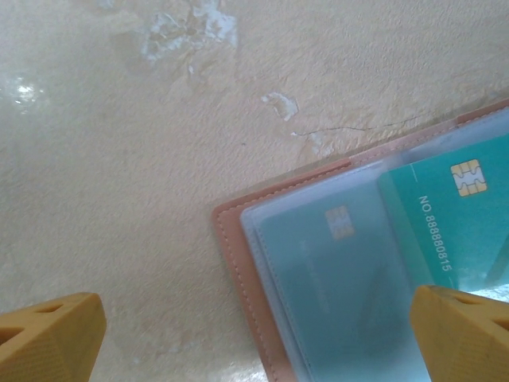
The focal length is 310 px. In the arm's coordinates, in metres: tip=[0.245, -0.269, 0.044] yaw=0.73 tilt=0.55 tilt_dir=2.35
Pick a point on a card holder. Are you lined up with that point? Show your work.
Card holder: at (250, 223)
Going straight down, the gripper lands at: (255, 283)
Error right in the picture ≈ -0.003 m
Error up in the picture ≈ 0.024 m
Picture right, in the arm's axes = (cos(yaw), sin(yaw)) = (cos(0.73), sin(0.73)) = (0.745, 0.667)
Picture up, in the arm's axes = (-sin(yaw), cos(yaw)) = (-0.667, 0.745)
Move = error right * picture right + error up * picture up = -0.003 * (0.745, 0.667) + 0.024 * (-0.667, 0.745) = (-0.018, 0.016) m
New position = tip + move = (0.245, -0.269) + (-0.018, 0.016) = (0.227, -0.253) m
Distance to move = sqrt((-0.018)^2 + 0.016^2) = 0.024 m
Lined up (within 0.02 m)? 0.024 >= 0.02, so no
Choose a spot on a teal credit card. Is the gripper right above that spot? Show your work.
Teal credit card: at (448, 199)
Going straight down, the gripper lands at: (255, 283)
Error right in the picture ≈ 0.067 m
Error up in the picture ≈ 0.033 m
Picture right, in the arm's axes = (cos(yaw), sin(yaw)) = (cos(0.73), sin(0.73)) = (0.745, 0.667)
Picture up, in the arm's axes = (-sin(yaw), cos(yaw)) = (-0.667, 0.745)
Move = error right * picture right + error up * picture up = 0.067 * (0.745, 0.667) + 0.033 * (-0.667, 0.745) = (0.028, 0.069) m
New position = tip + move = (0.245, -0.269) + (0.028, 0.069) = (0.273, -0.200) m
Distance to move = sqrt(0.028^2 + 0.069^2) = 0.074 m
Lined up (within 0.02 m)? 0.074 >= 0.02, so no
